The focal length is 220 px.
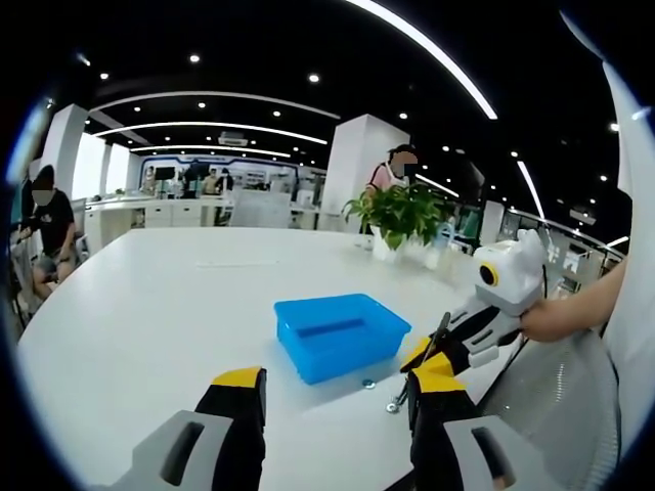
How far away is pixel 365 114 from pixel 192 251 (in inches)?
127.48

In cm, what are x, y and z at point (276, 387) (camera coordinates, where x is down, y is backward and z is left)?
(14.2, -21.8, 7.4)

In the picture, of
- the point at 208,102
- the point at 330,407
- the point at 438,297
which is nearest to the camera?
the point at 330,407

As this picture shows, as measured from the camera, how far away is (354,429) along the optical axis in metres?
0.179

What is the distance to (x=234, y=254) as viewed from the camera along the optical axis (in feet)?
2.085

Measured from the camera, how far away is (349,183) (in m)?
2.990

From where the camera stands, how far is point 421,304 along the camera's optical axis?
518mm

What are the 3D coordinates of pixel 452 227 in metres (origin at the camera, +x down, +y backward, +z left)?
(-0.159, -0.790, -0.463)

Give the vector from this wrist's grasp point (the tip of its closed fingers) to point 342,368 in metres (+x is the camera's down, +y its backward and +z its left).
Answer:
(0.069, -0.133, 0.000)

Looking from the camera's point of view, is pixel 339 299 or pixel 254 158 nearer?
pixel 339 299

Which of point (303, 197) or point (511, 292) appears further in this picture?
point (303, 197)

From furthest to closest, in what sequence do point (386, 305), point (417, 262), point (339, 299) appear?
1. point (417, 262)
2. point (386, 305)
3. point (339, 299)

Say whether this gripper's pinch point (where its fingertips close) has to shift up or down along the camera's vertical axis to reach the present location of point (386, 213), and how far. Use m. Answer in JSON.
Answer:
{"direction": "up", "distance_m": 0.252}

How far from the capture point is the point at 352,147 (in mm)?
2938

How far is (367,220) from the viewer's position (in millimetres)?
821

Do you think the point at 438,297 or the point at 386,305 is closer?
the point at 386,305

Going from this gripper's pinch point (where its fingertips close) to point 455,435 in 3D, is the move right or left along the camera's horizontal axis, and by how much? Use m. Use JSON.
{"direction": "right", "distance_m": 0.034}

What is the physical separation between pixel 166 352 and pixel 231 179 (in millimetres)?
5150

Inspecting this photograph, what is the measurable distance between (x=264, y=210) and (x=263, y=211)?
12mm

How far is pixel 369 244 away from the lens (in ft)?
3.732

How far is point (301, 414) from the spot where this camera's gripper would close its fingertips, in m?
0.130

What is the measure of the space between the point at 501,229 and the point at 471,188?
3.864 meters

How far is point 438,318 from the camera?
0.453 m

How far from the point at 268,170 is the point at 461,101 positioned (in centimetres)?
421.4

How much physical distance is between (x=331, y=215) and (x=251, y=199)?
168.8 cm

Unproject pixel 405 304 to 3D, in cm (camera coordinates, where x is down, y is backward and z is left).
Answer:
(9.2, -50.0, -16.0)

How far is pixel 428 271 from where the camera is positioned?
2.713 feet
